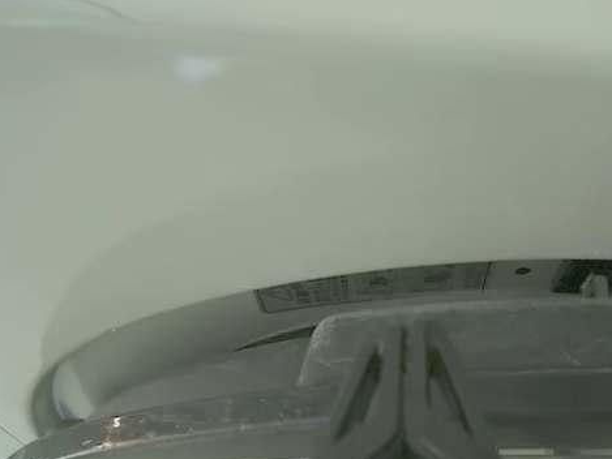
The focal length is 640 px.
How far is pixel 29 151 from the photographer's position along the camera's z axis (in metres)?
0.135

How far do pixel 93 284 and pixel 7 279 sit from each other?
22mm

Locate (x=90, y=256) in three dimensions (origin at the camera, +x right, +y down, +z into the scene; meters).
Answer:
(-0.051, 0.007, 0.167)

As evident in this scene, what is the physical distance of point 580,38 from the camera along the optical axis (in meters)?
0.104

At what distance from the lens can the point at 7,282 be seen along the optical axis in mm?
182

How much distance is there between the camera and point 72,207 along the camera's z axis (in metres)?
0.150

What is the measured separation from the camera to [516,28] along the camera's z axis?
105 millimetres

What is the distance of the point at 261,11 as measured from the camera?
0.342 ft

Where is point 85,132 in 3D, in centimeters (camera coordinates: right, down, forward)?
(-4.0, -1.8, 12.8)

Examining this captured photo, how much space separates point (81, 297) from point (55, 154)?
61mm

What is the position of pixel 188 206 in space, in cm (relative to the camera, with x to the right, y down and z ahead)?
(-2.5, -0.5, 14.6)

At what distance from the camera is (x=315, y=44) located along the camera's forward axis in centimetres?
10.6

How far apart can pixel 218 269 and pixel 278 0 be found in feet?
0.253

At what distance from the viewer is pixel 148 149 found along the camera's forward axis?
131 millimetres

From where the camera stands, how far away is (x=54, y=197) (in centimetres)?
14.8
